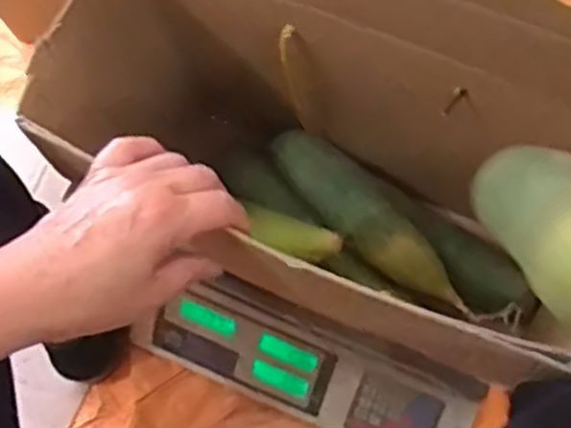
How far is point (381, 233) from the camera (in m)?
0.58
